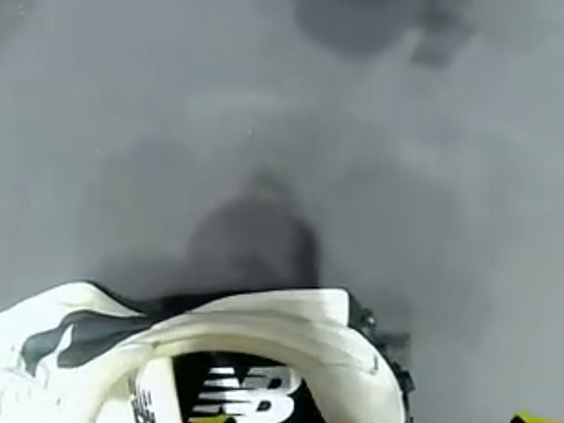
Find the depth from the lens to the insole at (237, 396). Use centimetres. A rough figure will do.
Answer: 17
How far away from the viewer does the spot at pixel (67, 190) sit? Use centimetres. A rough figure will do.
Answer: 23
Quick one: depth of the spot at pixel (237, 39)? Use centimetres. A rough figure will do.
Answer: 24
